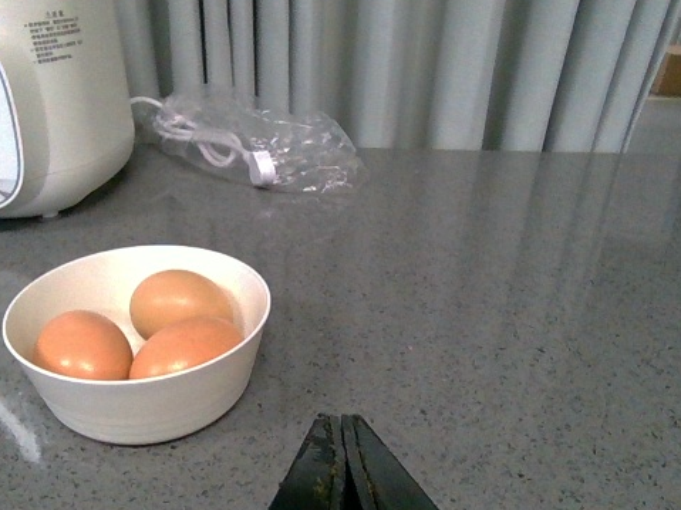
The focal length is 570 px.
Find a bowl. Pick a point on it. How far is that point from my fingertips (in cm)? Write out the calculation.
Where the fingertips would meet: pixel (323, 430), depth ≈ 10.0 cm
Bowl: pixel (157, 409), depth ≈ 22.4 cm
Forward = object depth - fingertip depth = 22.4 - 10.0 = 12.4 cm
Right of the fingertips ≈ -5.6 cm
Down from the fingertips ≈ 2.0 cm
Distance = √(forward² + right² + down²) = √(12.4² + (-5.6)² + 2.0²) = 13.8 cm
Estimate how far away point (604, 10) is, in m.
0.58
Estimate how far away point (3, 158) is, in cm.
39.5
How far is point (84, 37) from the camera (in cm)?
42.2
